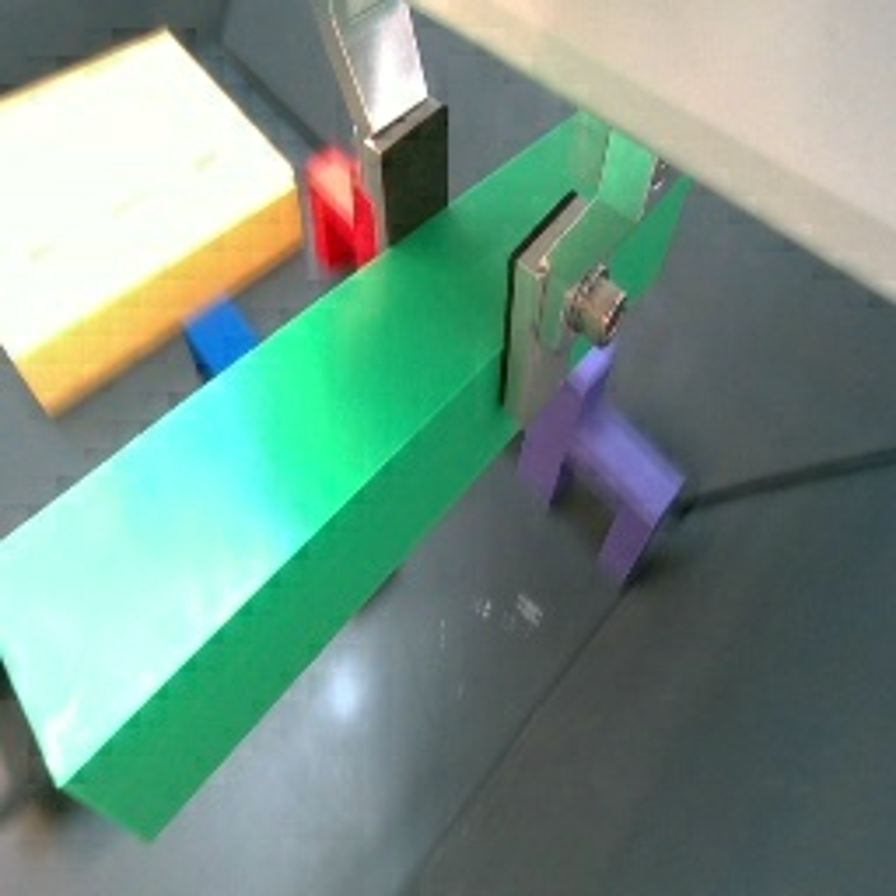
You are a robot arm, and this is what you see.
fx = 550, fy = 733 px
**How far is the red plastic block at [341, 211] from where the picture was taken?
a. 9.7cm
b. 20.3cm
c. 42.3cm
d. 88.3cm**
c. 42.3cm

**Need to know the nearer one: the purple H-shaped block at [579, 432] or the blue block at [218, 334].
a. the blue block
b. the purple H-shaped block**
b. the purple H-shaped block

